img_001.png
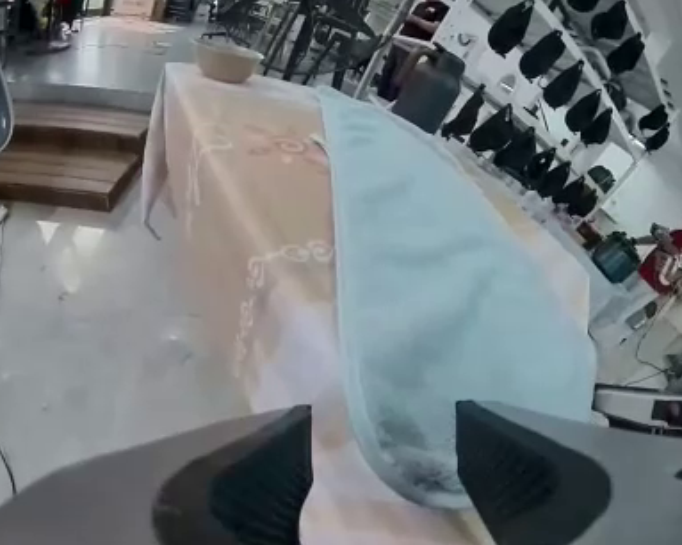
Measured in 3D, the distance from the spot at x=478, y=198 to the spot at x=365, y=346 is 15 in.
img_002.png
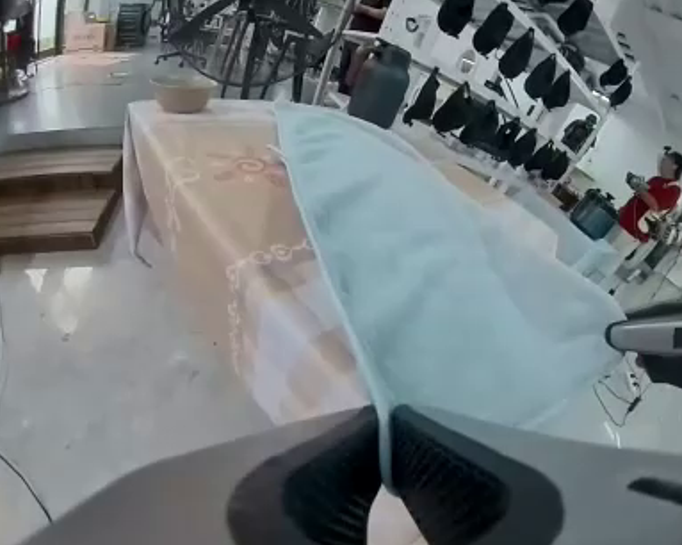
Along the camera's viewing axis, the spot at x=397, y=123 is 45 in out.
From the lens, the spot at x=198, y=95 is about 15 in away.
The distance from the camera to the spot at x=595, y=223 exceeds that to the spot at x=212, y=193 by 37 in.
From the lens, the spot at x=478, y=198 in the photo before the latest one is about 16 in away.
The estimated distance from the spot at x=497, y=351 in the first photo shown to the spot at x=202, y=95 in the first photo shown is 17 in.
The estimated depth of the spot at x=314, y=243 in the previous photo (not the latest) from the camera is 7 in.
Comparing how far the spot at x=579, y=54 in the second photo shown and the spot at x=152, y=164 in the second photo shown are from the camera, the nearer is the spot at x=152, y=164 in the second photo shown.
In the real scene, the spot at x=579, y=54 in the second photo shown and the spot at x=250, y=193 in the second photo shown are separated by 93 in, point to point.
